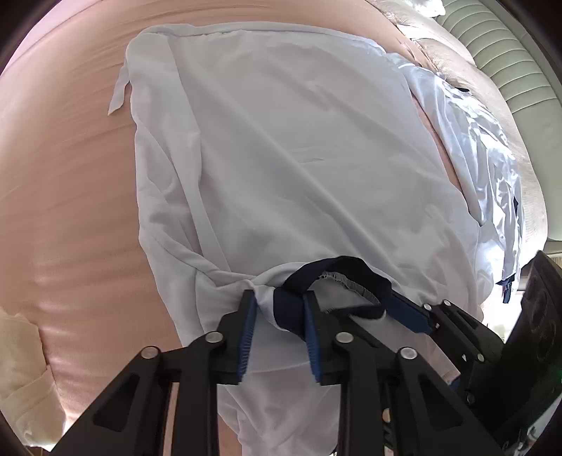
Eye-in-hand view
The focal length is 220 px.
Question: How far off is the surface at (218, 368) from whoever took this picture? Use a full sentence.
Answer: Along the camera's viewing axis, the surface at (218, 368) is 5.7 centimeters out.

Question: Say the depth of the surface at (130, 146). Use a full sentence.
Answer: The surface at (130, 146) appears at a camera distance of 10.8 centimeters.

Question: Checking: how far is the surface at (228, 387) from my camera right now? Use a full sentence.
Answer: In this image, the depth of the surface at (228, 387) is roughly 9.9 centimeters.

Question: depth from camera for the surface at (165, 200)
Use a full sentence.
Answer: Looking through the camera, the surface at (165, 200) is about 10.9 centimeters away.

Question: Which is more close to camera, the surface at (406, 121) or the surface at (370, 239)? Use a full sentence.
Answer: Comparing how far the surface at (406, 121) and the surface at (370, 239) are from the camera, the nearer is the surface at (370, 239).

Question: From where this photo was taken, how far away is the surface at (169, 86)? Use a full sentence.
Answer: The surface at (169, 86) sits 11.7 centimeters from the camera.

